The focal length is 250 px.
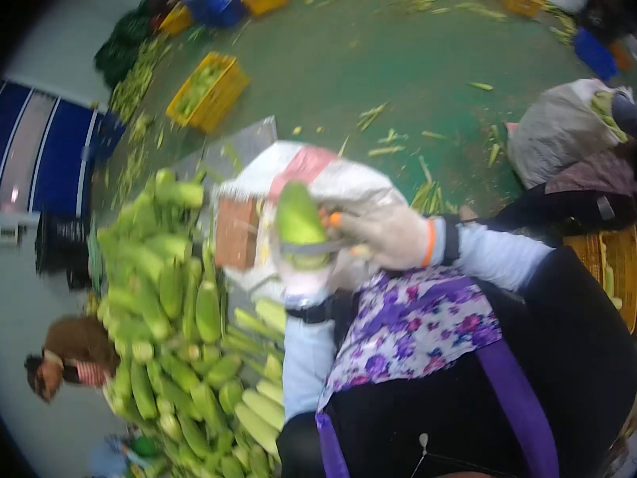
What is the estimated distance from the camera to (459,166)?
1.382 meters

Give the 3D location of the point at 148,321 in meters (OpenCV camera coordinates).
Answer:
(-0.533, 0.248, 0.594)

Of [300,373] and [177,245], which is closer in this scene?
[300,373]

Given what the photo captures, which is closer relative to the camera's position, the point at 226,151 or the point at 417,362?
the point at 417,362

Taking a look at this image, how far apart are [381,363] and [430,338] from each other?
2.30 inches

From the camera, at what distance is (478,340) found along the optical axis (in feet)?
0.575

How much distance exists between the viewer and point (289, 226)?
14.56 inches

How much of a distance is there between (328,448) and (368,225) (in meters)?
0.279

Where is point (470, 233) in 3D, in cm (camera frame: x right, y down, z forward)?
(22.3, -0.9, 31.2)

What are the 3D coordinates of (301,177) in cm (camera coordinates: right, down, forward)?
(-5.0, -17.3, 67.5)

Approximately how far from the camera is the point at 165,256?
23.91 inches

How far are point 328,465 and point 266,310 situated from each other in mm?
470

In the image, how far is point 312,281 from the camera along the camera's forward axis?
1.287 feet

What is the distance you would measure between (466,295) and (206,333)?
70.2 centimetres

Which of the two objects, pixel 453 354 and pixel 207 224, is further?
pixel 207 224

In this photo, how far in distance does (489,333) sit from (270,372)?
59.8 cm

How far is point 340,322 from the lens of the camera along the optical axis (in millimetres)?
409

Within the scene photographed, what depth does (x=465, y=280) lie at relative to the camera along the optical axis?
26.3 cm

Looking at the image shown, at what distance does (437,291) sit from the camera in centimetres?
27.3

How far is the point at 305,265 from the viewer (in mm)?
385

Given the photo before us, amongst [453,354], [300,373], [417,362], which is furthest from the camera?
[300,373]

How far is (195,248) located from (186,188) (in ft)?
0.608

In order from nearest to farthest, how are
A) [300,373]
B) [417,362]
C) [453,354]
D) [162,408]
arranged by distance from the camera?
[453,354], [417,362], [300,373], [162,408]
